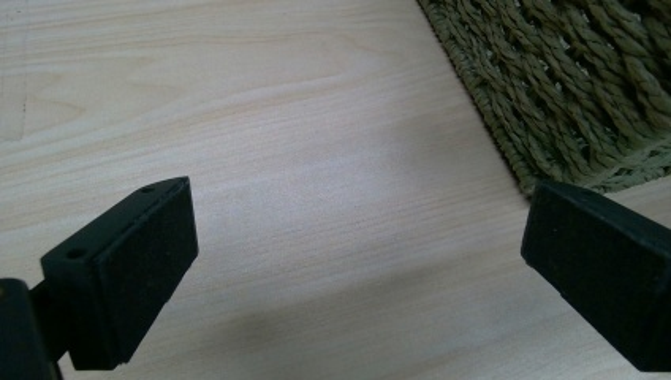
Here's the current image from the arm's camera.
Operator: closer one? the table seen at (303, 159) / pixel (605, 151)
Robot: Pixel (605, 151)
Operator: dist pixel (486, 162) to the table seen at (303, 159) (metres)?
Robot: Around 0.080 metres
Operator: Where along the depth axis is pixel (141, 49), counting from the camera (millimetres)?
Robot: Around 161 millimetres
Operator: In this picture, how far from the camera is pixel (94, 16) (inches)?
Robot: Around 6.6 inches
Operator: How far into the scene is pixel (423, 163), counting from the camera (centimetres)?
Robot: Around 14.7 centimetres
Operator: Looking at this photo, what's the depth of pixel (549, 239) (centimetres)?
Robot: Around 8.2 centimetres
